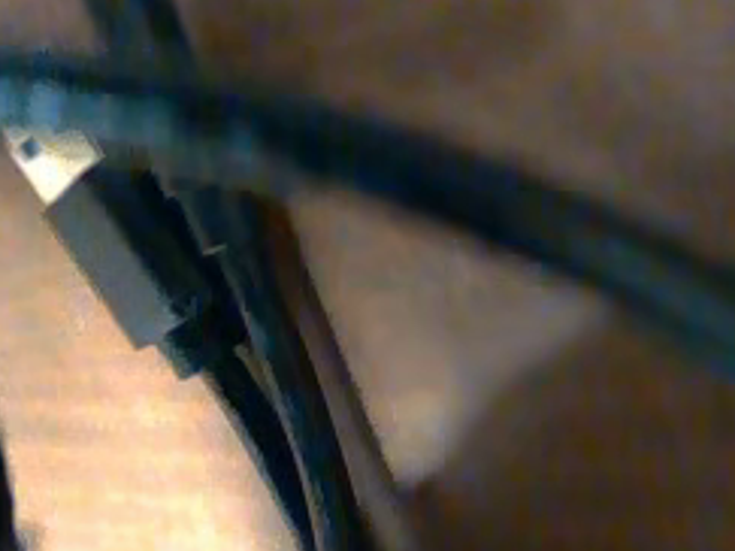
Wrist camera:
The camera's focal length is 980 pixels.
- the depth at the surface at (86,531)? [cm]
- 13 cm
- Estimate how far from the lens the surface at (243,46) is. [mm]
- 95 mm
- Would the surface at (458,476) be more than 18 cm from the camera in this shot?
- Nope
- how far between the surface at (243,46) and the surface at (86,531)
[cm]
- 7 cm
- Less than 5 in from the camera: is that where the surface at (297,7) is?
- Yep
